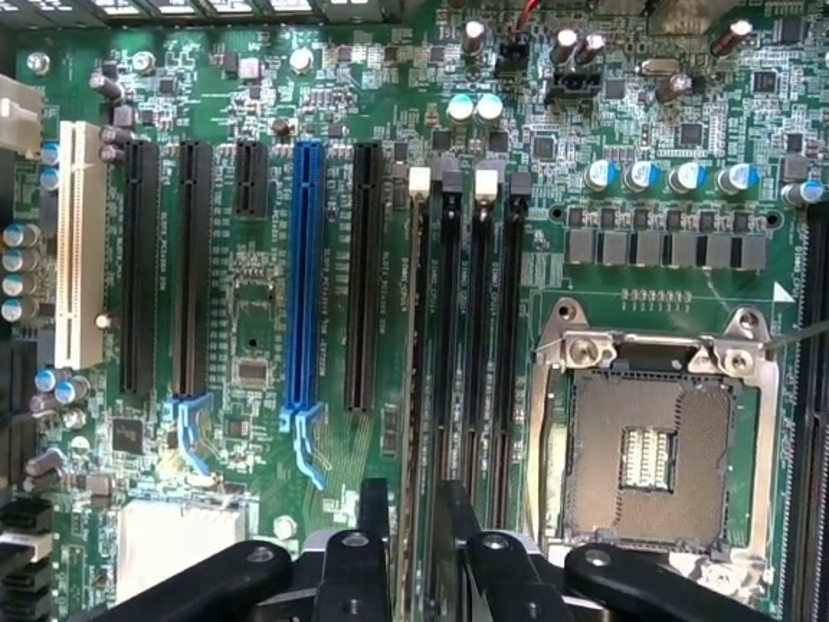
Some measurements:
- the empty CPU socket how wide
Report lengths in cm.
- about 4.8 cm
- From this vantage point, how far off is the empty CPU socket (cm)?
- about 18.5 cm
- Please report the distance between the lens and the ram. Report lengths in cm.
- about 19.3 cm
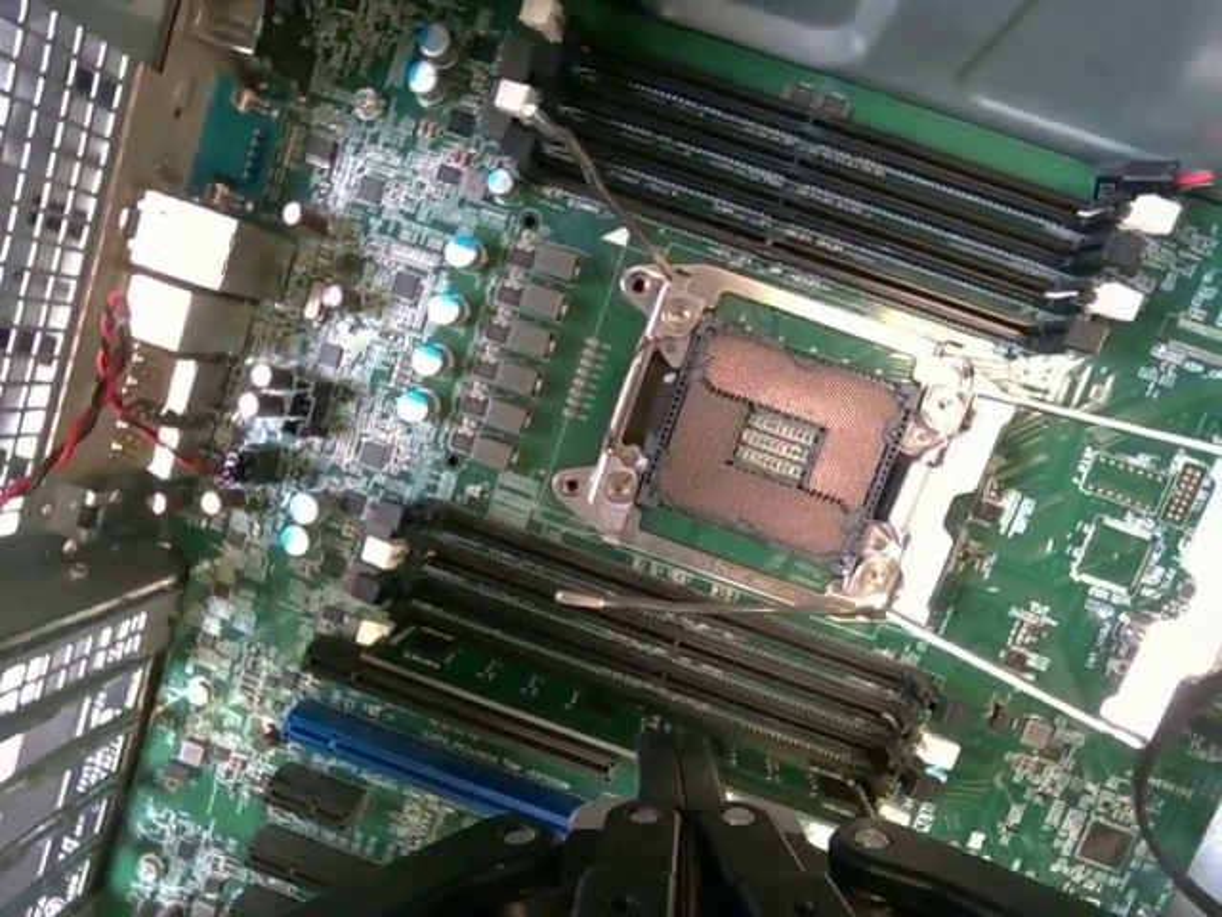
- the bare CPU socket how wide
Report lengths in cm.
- about 5.9 cm
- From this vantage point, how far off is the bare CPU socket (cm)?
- about 19.7 cm
